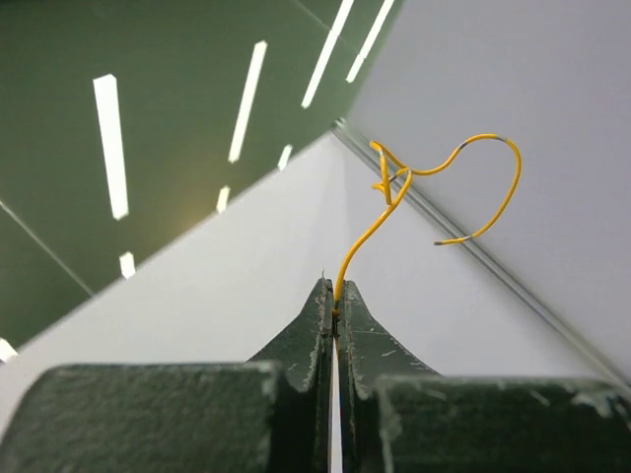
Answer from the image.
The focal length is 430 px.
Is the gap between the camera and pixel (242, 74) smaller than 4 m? yes
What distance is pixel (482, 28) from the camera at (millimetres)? I'd say 724 mm.
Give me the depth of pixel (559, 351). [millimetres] About 959 mm from the camera.
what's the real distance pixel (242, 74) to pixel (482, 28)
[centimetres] My estimate is 160.5 cm.
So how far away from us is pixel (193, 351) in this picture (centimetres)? 71.3 cm or so.
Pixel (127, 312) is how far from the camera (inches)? 27.8 in from the camera.
